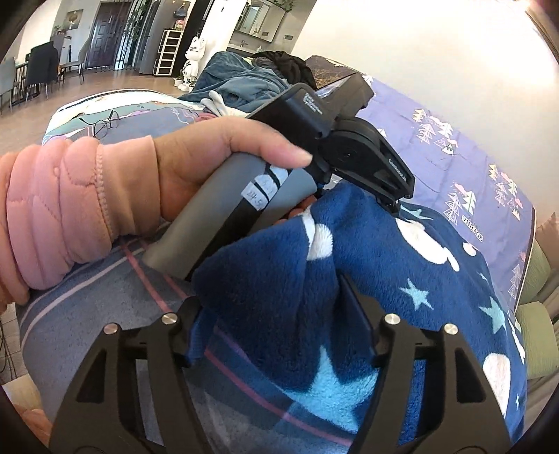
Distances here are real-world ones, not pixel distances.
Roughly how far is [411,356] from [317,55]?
1749mm

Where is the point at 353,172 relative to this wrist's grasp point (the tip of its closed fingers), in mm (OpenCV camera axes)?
(54, -73, 24)

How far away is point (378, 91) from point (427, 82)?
38.2 centimetres

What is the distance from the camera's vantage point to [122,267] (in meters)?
0.107

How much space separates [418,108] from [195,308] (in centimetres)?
146.0

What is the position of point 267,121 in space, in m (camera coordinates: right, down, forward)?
(-0.007, -0.059, 0.118)

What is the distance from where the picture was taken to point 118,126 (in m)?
0.384

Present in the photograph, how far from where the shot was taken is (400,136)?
0.927 metres

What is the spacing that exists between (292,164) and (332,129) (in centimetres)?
3.3

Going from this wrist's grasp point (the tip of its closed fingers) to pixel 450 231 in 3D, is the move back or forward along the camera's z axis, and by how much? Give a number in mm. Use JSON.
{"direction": "forward", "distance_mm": 111}

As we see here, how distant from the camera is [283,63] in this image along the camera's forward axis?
3.296 ft

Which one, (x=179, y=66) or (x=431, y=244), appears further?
(x=179, y=66)

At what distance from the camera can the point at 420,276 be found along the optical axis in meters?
0.128

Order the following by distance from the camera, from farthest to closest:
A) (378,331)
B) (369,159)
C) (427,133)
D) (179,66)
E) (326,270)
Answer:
(179,66) > (427,133) > (369,159) > (326,270) > (378,331)

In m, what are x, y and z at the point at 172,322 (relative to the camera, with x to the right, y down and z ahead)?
(-0.042, 0.039, 0.069)

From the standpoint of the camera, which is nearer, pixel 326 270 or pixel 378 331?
pixel 378 331

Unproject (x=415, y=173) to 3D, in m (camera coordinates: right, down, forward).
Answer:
(0.577, -0.208, 0.772)

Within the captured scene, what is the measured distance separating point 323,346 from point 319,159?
0.113 metres

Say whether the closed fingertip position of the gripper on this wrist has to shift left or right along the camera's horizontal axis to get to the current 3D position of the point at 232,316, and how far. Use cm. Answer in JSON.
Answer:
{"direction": "left", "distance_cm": 2.2}

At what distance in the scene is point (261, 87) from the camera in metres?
0.756

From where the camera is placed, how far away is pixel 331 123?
119 mm

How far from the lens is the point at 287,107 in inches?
4.06

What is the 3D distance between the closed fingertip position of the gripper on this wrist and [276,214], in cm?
4.1

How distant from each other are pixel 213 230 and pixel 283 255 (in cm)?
3.9

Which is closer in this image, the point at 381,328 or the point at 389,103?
the point at 381,328

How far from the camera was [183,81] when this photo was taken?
248.1 cm

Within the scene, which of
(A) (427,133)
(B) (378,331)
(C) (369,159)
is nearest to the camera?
(B) (378,331)
